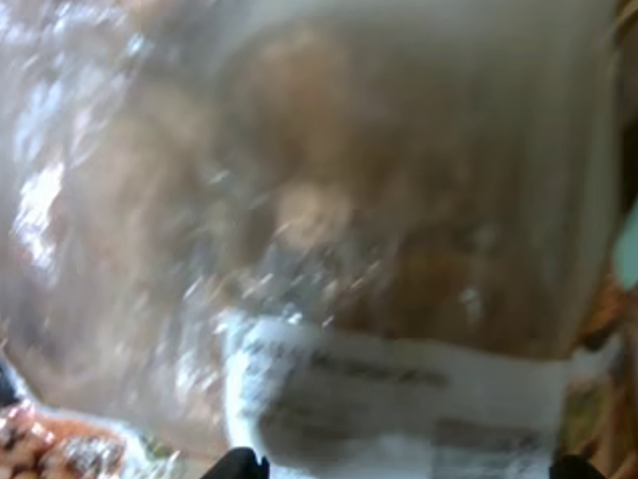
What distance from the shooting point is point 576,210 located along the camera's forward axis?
8.5 centimetres

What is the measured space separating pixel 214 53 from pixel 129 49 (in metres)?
0.013

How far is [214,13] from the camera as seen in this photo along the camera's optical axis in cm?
10.2

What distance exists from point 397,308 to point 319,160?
0.025 metres

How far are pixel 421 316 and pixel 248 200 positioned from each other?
1.23 inches

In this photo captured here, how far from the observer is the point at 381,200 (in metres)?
0.093

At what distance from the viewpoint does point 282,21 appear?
0.327 feet

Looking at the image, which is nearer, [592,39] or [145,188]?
[592,39]

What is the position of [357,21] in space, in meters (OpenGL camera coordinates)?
(0.006, 0.032, -0.096)

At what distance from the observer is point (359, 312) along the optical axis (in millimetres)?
95

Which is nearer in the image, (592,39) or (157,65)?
(592,39)

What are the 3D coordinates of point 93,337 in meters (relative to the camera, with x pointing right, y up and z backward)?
(-0.037, -0.016, -0.116)

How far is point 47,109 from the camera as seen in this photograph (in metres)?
0.110

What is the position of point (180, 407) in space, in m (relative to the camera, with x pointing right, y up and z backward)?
(-0.022, -0.027, -0.111)

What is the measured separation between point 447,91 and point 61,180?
6.4cm

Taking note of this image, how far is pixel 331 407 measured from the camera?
9.9cm

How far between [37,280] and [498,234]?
0.079m

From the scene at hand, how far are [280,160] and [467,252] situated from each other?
0.102 feet

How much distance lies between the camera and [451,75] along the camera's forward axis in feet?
0.295

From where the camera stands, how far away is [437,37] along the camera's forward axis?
9.1 centimetres
